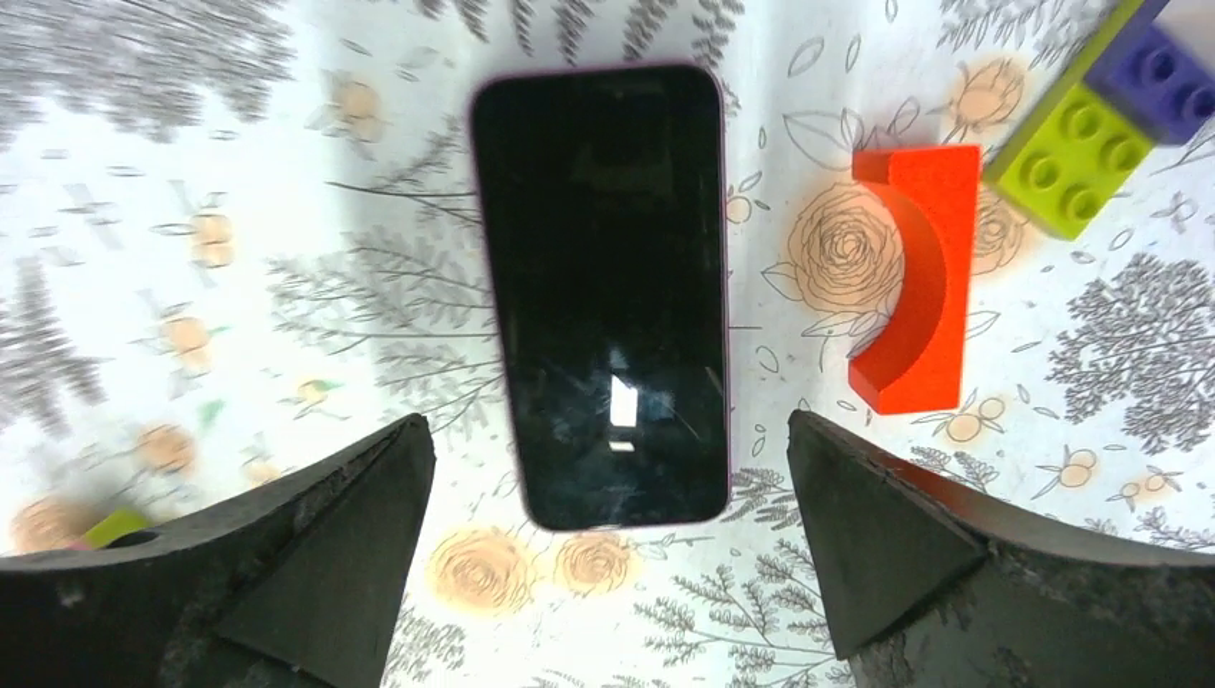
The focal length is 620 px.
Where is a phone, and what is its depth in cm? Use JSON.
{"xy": [596, 142], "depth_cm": 17.3}
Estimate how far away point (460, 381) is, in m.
0.204
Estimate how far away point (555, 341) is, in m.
0.192
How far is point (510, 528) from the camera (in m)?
0.222
